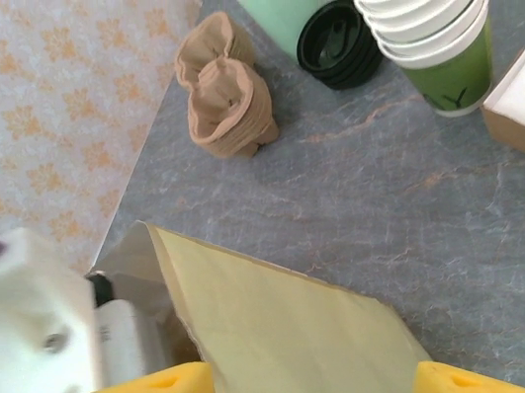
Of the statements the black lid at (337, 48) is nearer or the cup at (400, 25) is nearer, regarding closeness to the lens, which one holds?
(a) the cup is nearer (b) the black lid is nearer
a
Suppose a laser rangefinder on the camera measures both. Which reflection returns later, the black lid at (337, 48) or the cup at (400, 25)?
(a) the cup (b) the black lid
b
